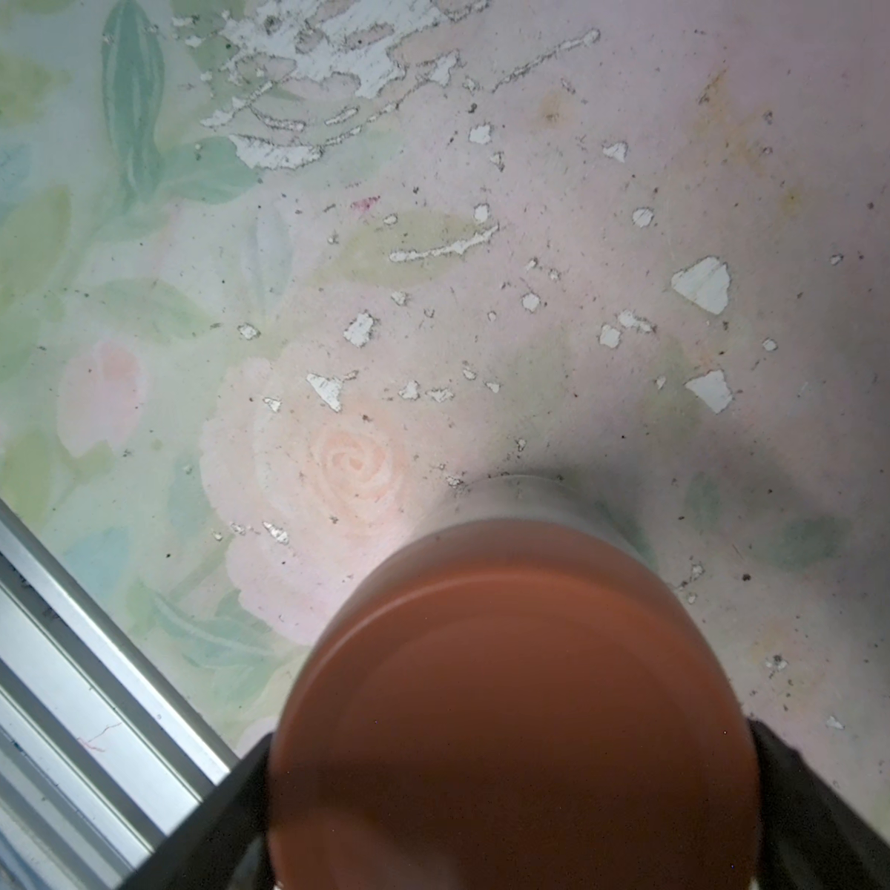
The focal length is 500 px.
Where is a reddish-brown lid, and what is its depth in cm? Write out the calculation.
Pixel: (517, 739)
Endpoints: (286, 704), (736, 704)
Span in the image = 736 − 286 = 450 px
Real span ≈ 6.7 cm
Depth = focal length × real span ÷ span in the image = 500 × 6.7 ÷ 450 = 7.4 cm
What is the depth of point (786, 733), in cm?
19.4
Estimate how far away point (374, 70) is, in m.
0.18
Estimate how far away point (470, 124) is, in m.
0.18
